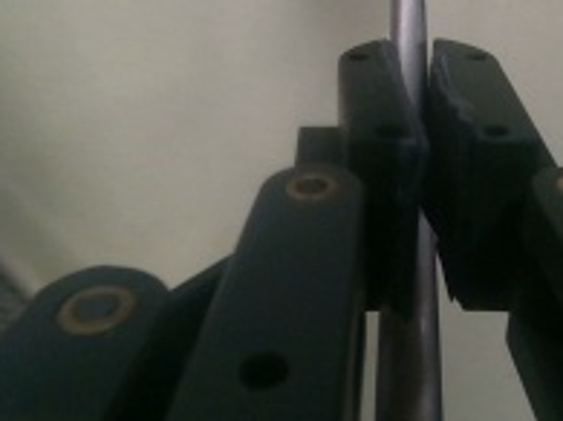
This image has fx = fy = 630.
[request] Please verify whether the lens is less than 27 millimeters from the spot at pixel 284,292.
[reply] nope
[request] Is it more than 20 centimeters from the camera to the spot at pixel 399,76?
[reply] nope
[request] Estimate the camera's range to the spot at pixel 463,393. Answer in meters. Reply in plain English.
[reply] The z-distance from the camera to the spot at pixel 463,393 is 0.149 meters.
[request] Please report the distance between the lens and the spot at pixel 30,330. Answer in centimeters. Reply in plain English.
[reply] The spot at pixel 30,330 is at a depth of 6.6 centimeters.
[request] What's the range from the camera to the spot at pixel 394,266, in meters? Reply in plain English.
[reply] The depth of the spot at pixel 394,266 is 0.089 meters.
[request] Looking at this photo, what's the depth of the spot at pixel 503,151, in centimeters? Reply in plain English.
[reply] The spot at pixel 503,151 is at a depth of 7.9 centimeters.
